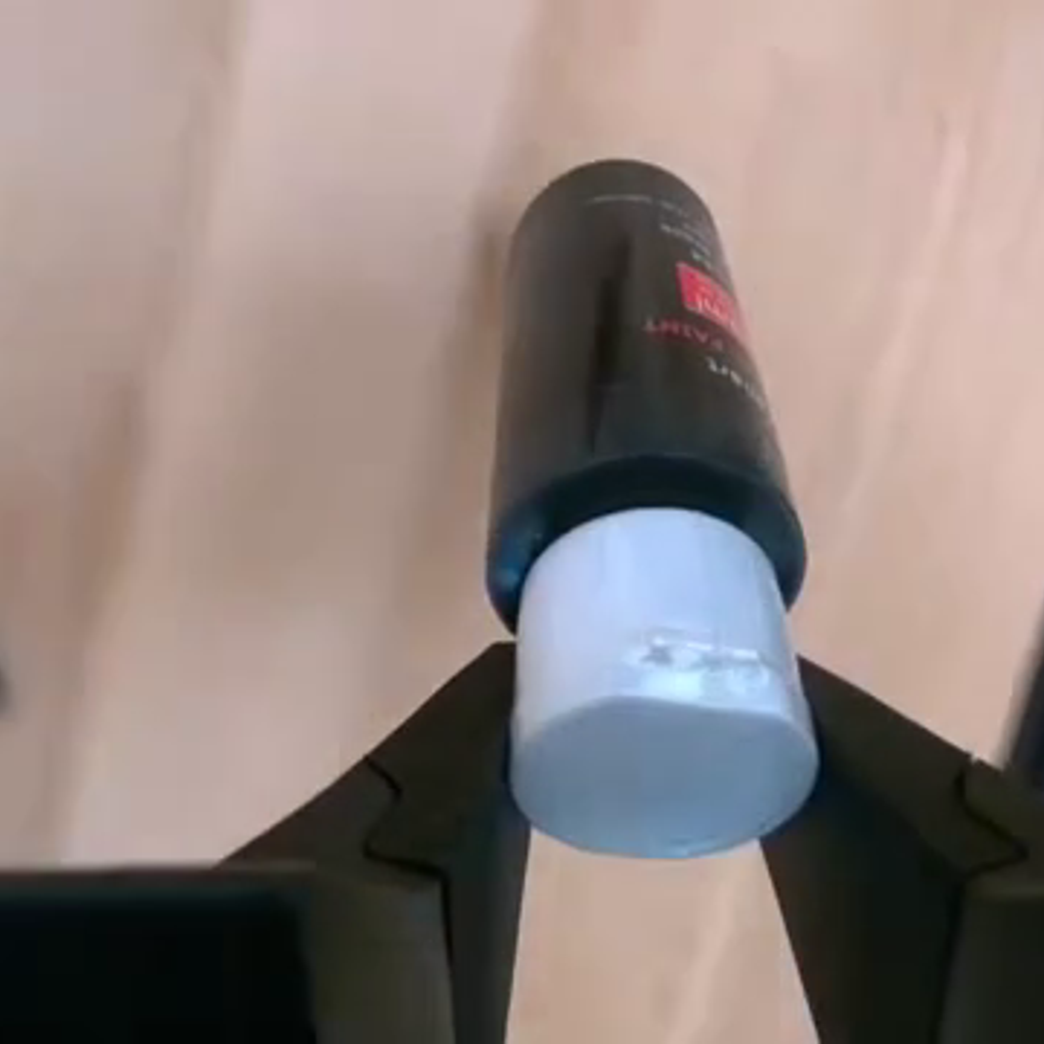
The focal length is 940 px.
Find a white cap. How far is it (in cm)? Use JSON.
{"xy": [659, 729], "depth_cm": 7.6}
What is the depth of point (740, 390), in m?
0.104
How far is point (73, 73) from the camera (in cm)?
14.8
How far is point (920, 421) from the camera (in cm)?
20.5
